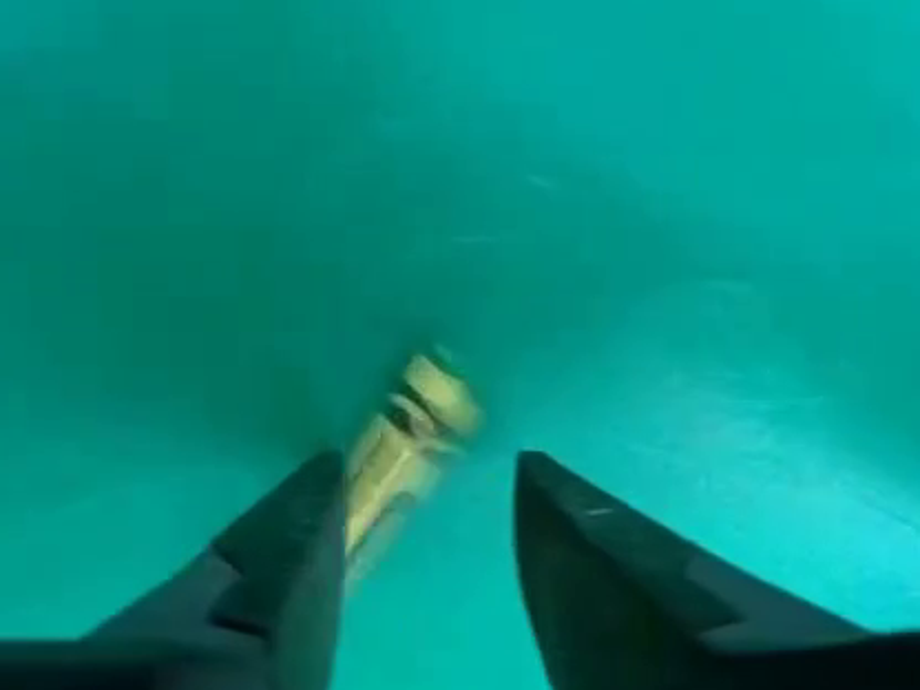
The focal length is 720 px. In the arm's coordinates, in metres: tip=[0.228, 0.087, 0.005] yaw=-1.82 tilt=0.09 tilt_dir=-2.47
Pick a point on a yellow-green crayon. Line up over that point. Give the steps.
Yellow-green crayon: pixel (408, 430)
Going straight down, the gripper lands at: (436, 455)
Error right in the image ≈ -0.005 m
Error up in the image ≈ 0.005 m
Image right, in the arm's axes = (cos(yaw), sin(yaw)) = (cos(-1.82), sin(-1.82)) = (-0.247, -0.969)
Image up, in the arm's axes = (-sin(yaw), cos(yaw)) = (0.969, -0.247)
Move = error right · image right + error up · image up = -0.005 · (-0.247, -0.969) + 0.005 · (0.969, -0.247) = (0.006, 0.004) m
Target = tip + move = (0.228, 0.087) + (0.006, 0.004) = (0.234, 0.091) m
Distance to move = √(0.006² + 0.004²) = 0.007 m
Lined up to begin with (within 0.02 m)? 0.007 < 0.02, so yes
